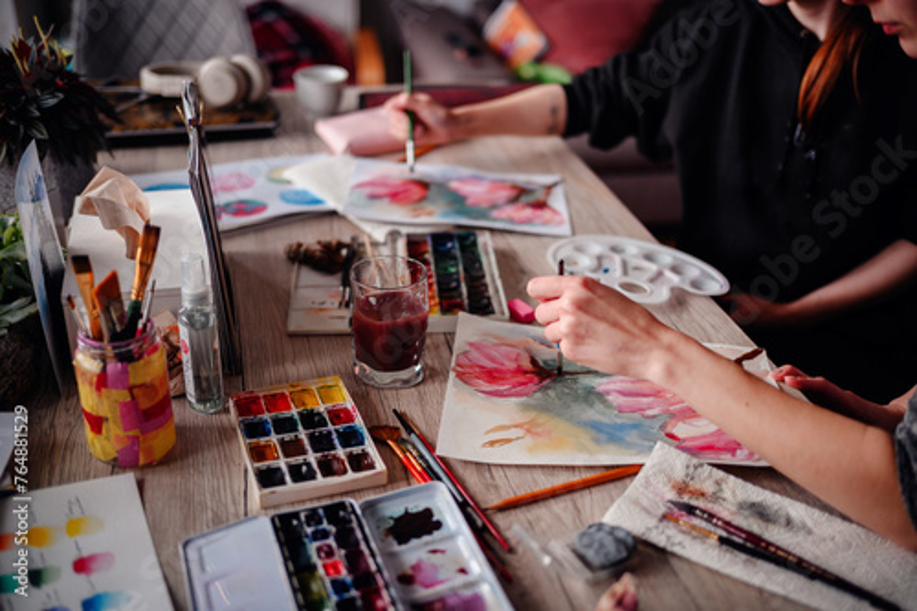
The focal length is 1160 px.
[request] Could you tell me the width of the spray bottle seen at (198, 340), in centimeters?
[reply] 3.1 centimeters
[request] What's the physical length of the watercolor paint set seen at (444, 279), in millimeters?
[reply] 218 millimeters
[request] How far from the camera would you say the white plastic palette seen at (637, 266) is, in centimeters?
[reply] 126.0 centimeters
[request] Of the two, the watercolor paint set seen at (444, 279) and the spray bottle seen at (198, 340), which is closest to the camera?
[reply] the spray bottle
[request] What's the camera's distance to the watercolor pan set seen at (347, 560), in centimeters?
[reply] 83.3 centimeters
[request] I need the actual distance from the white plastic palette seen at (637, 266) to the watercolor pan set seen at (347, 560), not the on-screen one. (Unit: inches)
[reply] 21.9 inches
